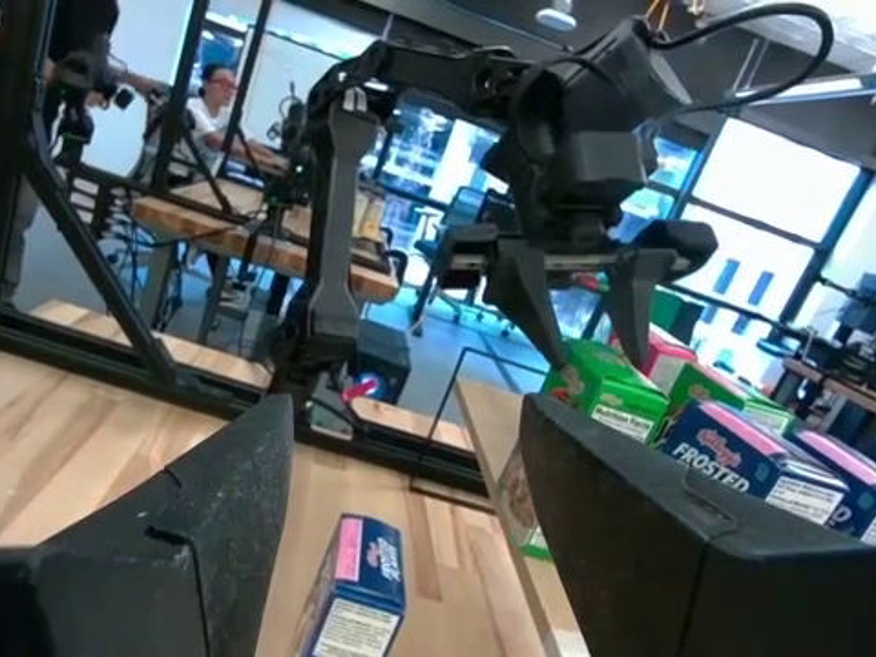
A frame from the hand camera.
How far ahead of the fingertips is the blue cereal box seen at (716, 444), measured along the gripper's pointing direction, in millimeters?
Still 177mm.
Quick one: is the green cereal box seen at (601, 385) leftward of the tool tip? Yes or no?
no
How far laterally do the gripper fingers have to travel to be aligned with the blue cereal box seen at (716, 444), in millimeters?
From here, 178mm right.
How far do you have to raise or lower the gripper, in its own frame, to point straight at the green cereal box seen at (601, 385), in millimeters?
The up/down move of the end effector in its own frame that lines it up with the green cereal box seen at (601, 385) is 94mm down.
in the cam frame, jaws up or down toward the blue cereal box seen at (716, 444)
Go down to aim at the blue cereal box seen at (716, 444).
